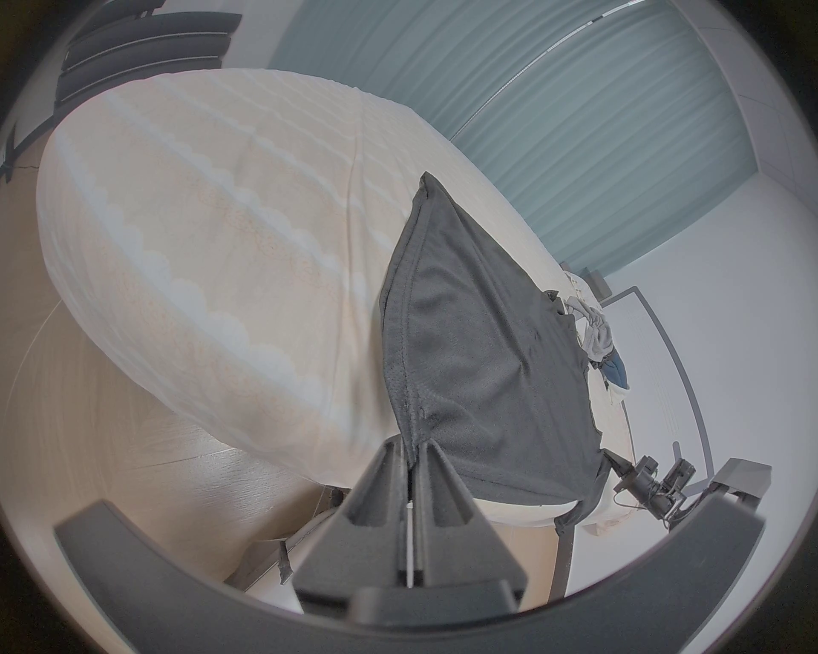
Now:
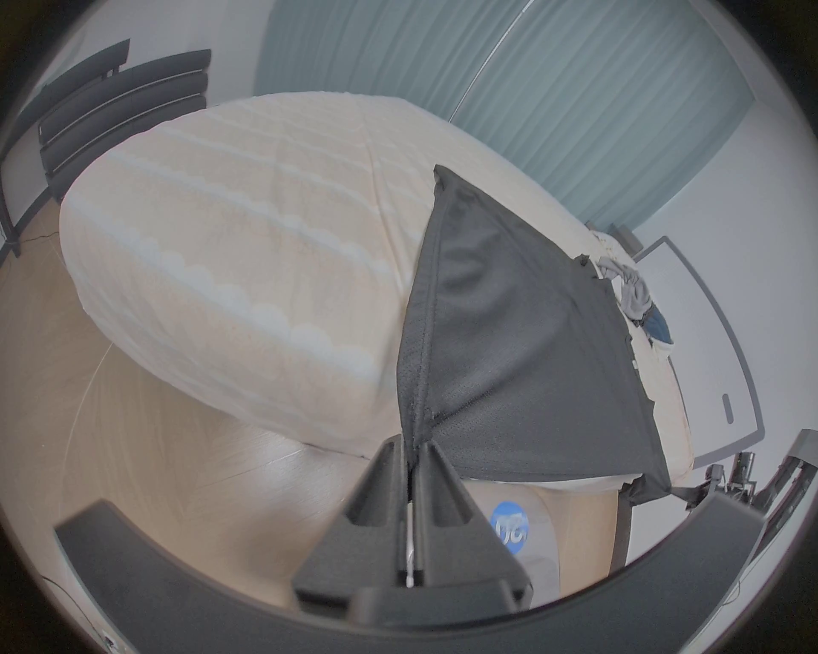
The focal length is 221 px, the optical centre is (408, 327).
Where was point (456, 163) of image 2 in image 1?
[445, 178]
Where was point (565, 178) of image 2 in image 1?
[548, 217]
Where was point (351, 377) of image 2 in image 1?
[265, 382]
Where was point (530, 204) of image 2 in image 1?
[510, 234]
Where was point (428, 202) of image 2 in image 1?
[404, 207]
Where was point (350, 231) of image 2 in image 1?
[306, 218]
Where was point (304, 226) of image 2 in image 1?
[257, 203]
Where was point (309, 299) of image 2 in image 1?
[236, 283]
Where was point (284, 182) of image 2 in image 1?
[253, 155]
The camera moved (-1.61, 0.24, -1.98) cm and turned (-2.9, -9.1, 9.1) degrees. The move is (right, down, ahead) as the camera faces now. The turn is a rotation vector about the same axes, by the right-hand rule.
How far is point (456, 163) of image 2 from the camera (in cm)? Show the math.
Match in image 1: (445, 178)
Lens distortion: too large to triangulate
Estimated depth ≈ 42.1 cm
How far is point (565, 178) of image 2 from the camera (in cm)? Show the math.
Match in image 1: (548, 217)
Lens distortion: too large to triangulate
Estimated depth ≈ 118.5 cm
